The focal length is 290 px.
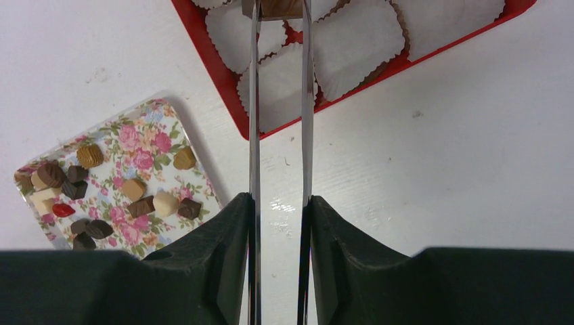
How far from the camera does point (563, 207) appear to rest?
0.941 ft

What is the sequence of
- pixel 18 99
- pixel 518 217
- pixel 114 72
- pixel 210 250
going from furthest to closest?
pixel 18 99, pixel 114 72, pixel 518 217, pixel 210 250

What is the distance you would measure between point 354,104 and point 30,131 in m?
0.440

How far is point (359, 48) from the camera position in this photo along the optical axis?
282 mm

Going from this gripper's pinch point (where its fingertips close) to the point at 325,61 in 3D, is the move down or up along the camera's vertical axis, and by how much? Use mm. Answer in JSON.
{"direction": "up", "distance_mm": 119}

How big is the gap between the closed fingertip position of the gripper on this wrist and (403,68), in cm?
15.7

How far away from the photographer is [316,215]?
11.2 centimetres

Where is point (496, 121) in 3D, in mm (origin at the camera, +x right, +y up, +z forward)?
(203, 39, 279)

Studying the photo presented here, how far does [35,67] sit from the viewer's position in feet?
1.231

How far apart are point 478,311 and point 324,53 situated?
289 millimetres

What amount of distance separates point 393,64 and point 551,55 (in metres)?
0.135

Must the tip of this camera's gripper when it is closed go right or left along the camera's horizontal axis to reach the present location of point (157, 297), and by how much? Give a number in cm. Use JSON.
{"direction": "left", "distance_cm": 1.6}

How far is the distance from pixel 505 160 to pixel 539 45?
0.106 m

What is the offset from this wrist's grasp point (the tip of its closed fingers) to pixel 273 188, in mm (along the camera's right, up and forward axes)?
(-10, -13, 201)

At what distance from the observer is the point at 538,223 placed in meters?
0.296

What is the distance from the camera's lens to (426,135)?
296 millimetres

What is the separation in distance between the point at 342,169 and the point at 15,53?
0.440 metres

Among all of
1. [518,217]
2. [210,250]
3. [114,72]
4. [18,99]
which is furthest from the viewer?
[18,99]

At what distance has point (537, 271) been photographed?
0.032 m

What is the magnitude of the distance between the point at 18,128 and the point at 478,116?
0.578 metres

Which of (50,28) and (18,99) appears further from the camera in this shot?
(18,99)

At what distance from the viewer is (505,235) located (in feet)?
1.004

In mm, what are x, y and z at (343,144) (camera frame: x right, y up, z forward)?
(63, 19, 317)

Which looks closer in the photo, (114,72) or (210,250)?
(210,250)

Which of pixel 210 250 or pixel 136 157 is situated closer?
pixel 210 250

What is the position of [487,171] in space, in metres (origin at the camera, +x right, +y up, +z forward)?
(0.204, -0.010, 0.293)

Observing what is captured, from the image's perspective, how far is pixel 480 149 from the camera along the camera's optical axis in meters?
0.289
